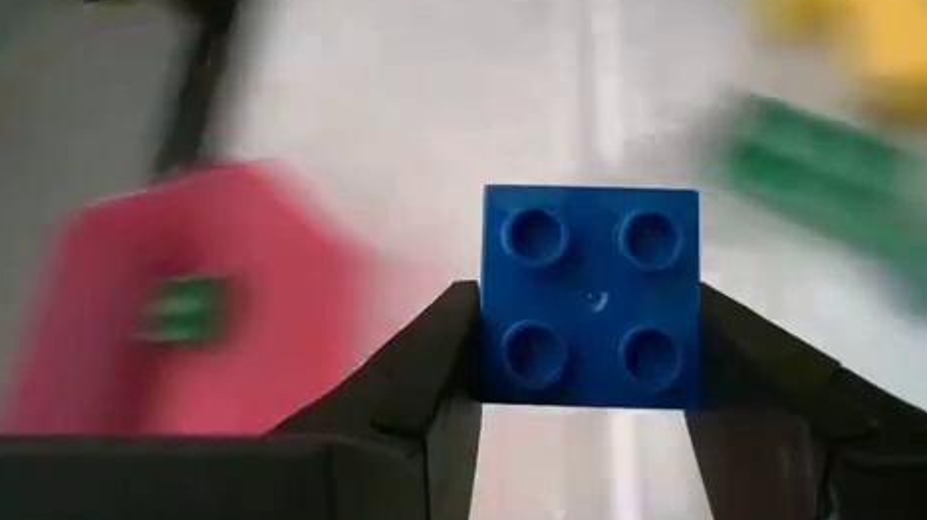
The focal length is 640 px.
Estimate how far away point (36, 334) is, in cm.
27.0
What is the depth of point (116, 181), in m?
1.80
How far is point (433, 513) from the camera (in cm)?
7.0
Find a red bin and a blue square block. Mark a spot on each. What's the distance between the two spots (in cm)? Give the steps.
Red bin: at (181, 320), depth: about 30.3 cm
Blue square block: at (590, 298), depth: about 9.3 cm
Gap in the image plane: about 17.0 cm
Depth gap = 30.3 - 9.3 = 21.0 cm
Total distance = sqrt(gap in the image plane^2 + depth gap^2) = sqrt(17.0^2 + 21.0^2) = 27.0 cm
